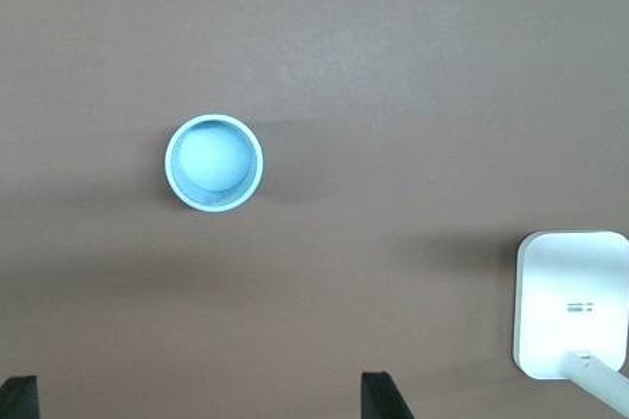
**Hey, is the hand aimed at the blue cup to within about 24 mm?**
no

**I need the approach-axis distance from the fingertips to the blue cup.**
439 mm

